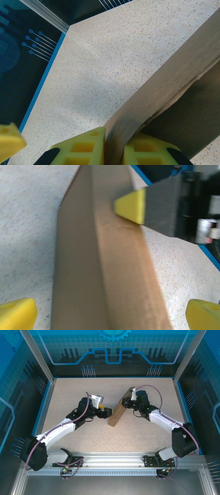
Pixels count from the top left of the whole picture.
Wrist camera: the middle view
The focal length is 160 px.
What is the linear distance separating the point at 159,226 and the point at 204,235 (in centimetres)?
4.0

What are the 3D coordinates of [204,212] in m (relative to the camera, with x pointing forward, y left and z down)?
(0.139, -0.083, -0.031)

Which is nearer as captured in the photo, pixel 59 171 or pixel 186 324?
pixel 186 324

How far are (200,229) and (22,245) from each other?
0.283 meters

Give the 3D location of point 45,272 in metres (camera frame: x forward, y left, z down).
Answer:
(0.283, 0.116, 0.045)

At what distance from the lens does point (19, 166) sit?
381 mm

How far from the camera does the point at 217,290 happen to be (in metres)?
0.517

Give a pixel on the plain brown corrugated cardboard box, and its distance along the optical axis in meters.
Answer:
(101,274), 0.151 meters

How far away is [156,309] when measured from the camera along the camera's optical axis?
0.131m

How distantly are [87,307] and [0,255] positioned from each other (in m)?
0.193

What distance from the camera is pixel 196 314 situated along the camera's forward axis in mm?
83

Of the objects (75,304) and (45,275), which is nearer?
(75,304)

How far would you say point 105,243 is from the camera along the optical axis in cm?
16.3

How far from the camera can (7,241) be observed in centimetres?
27.9

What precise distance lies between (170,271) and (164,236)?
13.3 centimetres

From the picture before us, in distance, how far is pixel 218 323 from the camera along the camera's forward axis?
0.067 metres

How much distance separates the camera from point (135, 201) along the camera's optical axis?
15.7 centimetres
